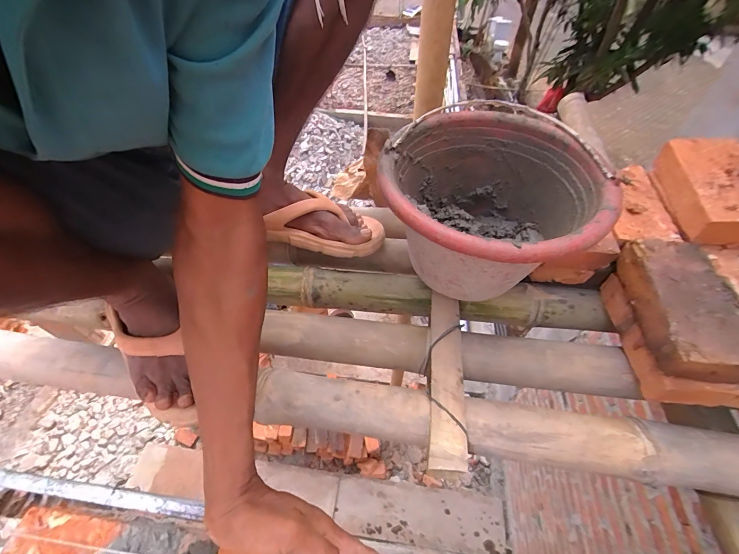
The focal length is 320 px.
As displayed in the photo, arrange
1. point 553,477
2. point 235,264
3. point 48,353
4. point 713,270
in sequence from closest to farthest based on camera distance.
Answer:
point 235,264
point 713,270
point 48,353
point 553,477

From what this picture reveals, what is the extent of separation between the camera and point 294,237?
470 millimetres

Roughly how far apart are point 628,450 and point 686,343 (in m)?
0.12

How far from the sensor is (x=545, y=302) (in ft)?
1.44

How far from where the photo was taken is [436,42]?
0.60 meters

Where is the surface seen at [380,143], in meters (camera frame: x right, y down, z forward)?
(0.017, -0.205, 0.492)

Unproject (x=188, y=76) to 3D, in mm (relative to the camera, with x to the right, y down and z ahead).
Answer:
(-113, -125, 200)

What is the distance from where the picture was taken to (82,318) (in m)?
0.46

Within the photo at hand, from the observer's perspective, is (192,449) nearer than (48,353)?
No

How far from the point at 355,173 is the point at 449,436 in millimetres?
593

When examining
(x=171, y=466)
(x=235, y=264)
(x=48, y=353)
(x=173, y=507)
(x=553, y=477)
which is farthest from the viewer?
(x=171, y=466)

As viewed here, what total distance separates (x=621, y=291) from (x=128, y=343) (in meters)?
0.59

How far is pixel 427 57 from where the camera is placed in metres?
0.62

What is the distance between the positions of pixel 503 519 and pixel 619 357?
2.08 m

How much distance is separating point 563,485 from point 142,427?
250.7 cm

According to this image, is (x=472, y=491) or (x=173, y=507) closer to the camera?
(x=173, y=507)

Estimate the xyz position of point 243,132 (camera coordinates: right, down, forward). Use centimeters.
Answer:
(-9.3, -10.7, 23.8)

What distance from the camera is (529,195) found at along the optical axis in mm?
444

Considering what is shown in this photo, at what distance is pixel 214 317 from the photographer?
28.1 centimetres

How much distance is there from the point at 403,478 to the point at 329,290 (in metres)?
2.08

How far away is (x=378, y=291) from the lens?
465 millimetres

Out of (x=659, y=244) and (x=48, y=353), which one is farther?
(x=48, y=353)

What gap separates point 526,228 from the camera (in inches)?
17.02
